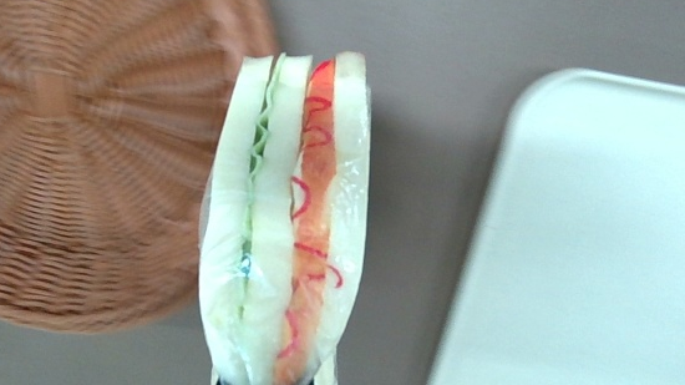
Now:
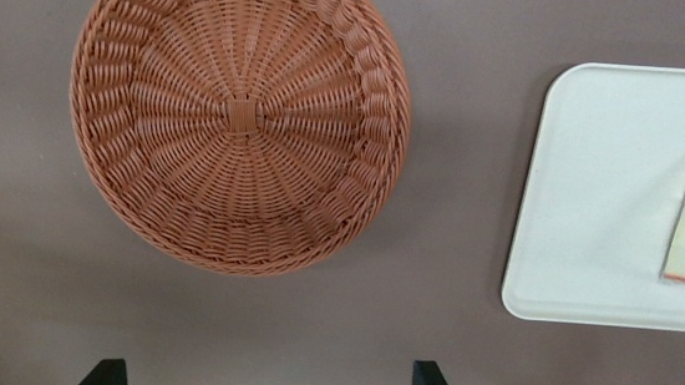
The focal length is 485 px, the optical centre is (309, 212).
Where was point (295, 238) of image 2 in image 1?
[127, 284]
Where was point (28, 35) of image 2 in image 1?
out of view
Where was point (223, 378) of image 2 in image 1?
out of view
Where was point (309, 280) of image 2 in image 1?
[161, 339]
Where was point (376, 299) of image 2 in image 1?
hidden
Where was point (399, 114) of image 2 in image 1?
hidden
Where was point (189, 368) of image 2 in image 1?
out of view
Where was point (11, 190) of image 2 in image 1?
out of view
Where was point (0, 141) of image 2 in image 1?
out of view
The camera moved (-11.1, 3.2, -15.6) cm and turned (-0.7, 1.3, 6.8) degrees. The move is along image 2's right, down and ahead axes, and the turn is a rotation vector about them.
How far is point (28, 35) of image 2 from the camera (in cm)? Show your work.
In image 1: out of view, so can't triangulate
Depth ~ 44.9 cm
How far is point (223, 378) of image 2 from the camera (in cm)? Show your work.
In image 1: out of view, so can't triangulate
Depth ~ 58.6 cm
